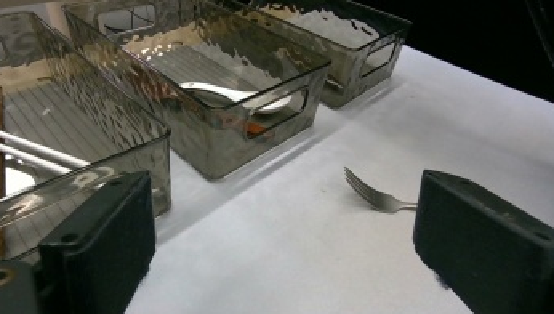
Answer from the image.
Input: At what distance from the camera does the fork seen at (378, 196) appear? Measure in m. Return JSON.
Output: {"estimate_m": 0.313}
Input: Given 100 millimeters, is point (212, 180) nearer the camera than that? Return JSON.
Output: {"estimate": false}
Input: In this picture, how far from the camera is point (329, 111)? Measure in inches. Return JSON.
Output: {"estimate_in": 16.6}
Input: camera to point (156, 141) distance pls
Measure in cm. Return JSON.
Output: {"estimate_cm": 22.0}
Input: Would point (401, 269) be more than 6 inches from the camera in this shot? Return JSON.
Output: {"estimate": true}
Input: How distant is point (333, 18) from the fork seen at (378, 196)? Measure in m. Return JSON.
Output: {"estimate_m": 0.332}
